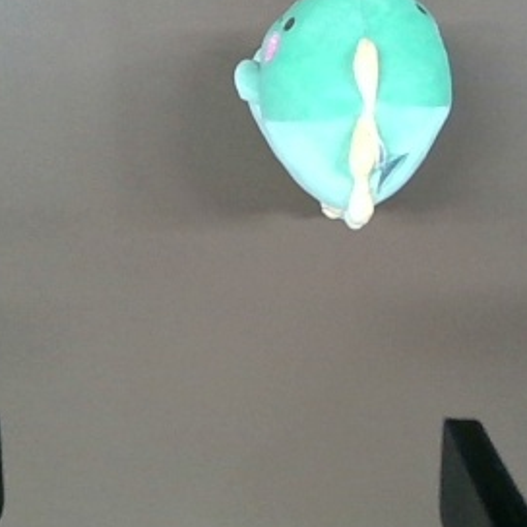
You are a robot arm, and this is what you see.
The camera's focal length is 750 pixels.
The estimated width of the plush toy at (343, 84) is 11 centimetres.
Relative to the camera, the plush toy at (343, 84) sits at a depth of 36 centimetres.
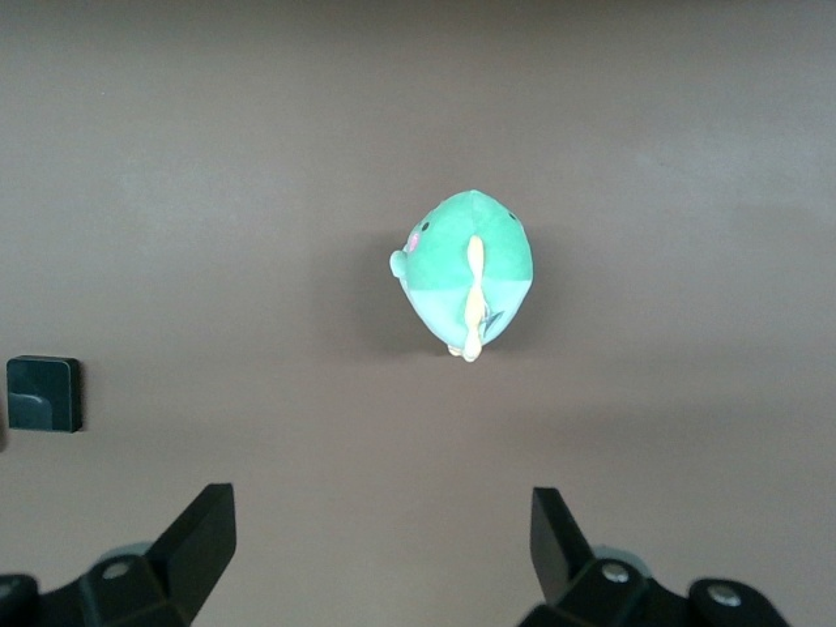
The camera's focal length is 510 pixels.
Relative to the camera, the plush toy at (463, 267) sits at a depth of 37 centimetres.
